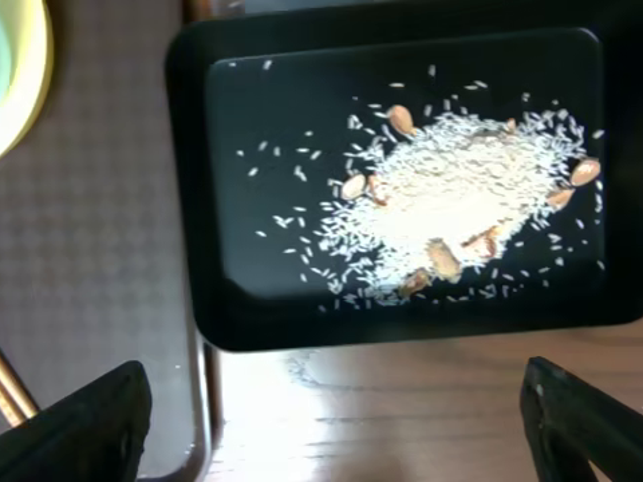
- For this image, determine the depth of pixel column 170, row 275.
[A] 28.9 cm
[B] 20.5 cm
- A
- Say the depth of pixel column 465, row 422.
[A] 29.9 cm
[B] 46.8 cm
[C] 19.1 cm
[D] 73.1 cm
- A
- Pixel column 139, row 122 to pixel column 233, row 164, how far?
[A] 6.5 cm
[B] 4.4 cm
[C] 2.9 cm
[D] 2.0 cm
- A
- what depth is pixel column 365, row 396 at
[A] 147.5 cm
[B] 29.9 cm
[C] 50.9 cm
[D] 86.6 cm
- B
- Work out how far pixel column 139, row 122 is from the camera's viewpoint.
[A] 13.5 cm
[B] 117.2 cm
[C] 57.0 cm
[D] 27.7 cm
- D
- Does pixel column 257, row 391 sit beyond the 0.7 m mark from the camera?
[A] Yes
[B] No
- B
